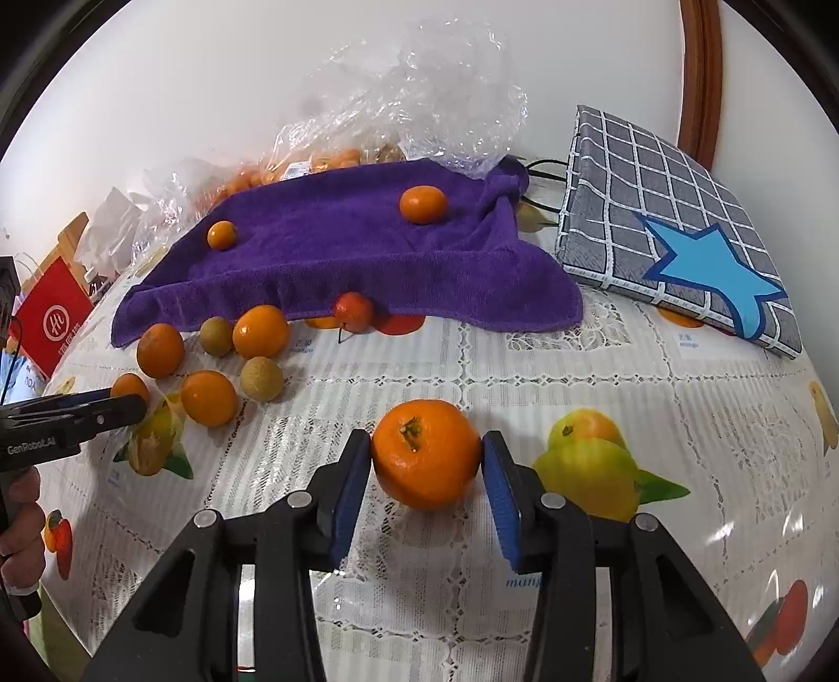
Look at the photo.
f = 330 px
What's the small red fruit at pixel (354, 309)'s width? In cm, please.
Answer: 2.4 centimetres
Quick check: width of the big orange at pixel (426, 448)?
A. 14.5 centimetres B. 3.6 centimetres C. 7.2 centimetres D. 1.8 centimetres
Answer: B. 3.6 centimetres
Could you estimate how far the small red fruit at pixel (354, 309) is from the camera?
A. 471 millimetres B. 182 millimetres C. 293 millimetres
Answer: B. 182 millimetres
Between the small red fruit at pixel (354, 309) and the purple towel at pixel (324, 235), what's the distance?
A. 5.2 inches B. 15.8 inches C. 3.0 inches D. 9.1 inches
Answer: A. 5.2 inches
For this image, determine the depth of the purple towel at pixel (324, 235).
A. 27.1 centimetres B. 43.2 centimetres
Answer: A. 27.1 centimetres
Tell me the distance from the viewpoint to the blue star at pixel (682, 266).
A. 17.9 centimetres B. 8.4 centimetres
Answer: A. 17.9 centimetres
